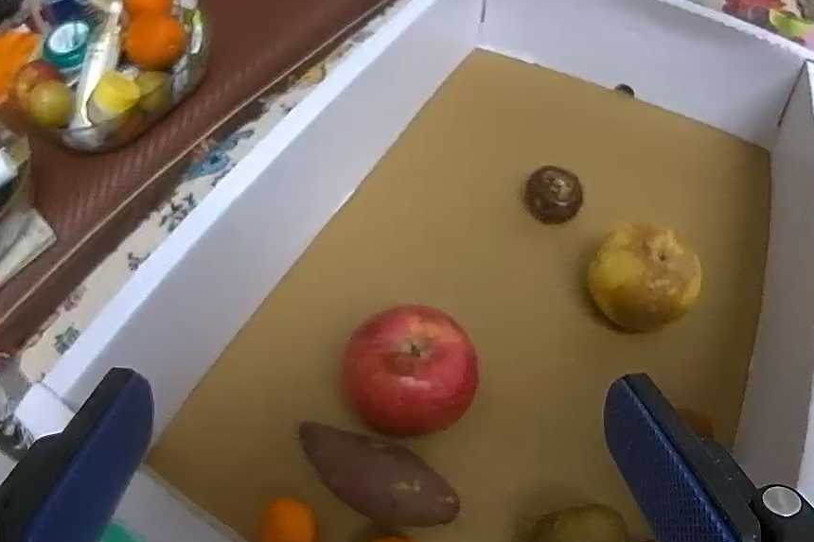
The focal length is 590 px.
- In the camera image, which way should you not move to go from the small dark brown fruit seen at (556, 195) toward the red apple, left or right?
- Right
- Tap the small dark brown fruit seen at (556, 195) on its side nearest the red apple. Does it scoot left or right as the camera sees it?
- Right
- If the photo is trimmed a little at a time from the bottom, which of the small dark brown fruit seen at (556, 195) or the red apple gets cut off first?
- The red apple
